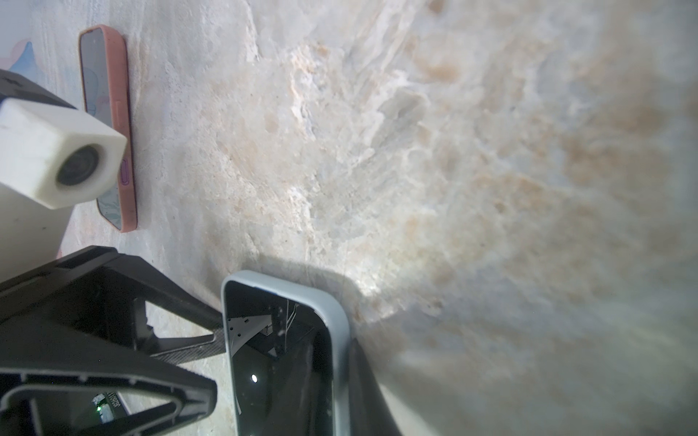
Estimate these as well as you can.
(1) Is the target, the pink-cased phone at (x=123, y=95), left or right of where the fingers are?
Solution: left
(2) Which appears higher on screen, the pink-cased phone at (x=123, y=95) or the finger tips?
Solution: the pink-cased phone at (x=123, y=95)
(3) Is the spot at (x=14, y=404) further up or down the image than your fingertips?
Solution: down
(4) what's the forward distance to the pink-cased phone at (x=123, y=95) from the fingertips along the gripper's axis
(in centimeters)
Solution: 14.6
